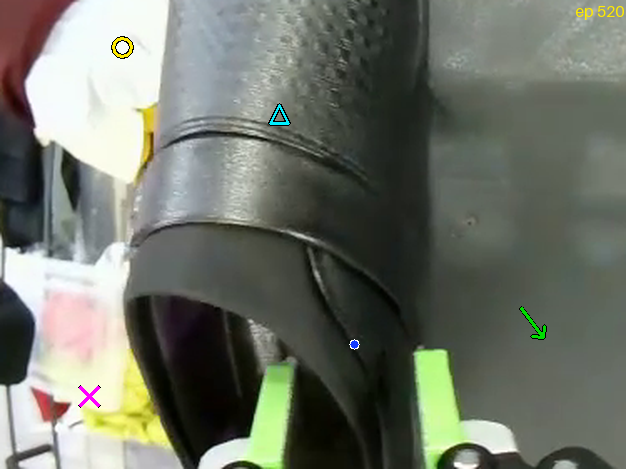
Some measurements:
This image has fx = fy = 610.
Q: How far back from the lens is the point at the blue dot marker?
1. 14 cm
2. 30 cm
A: 1.
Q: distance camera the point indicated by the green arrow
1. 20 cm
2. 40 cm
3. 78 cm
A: 1.
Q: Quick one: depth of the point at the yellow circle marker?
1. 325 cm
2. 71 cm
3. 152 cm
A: 2.
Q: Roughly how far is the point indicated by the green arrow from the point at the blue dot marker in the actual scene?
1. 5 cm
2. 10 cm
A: 2.
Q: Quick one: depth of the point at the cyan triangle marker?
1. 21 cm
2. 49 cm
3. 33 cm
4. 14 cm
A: 4.
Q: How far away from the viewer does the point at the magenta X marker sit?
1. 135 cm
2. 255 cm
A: 1.
